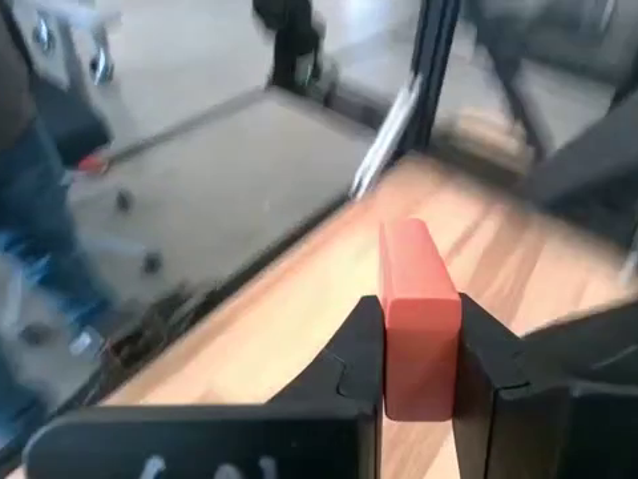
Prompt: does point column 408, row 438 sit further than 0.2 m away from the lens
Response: Yes.

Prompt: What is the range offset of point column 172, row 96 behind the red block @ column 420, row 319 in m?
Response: 2.414 m.

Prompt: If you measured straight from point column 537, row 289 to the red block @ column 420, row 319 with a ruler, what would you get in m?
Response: 0.444 m.

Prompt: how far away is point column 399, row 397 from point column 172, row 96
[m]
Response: 2.684 m.

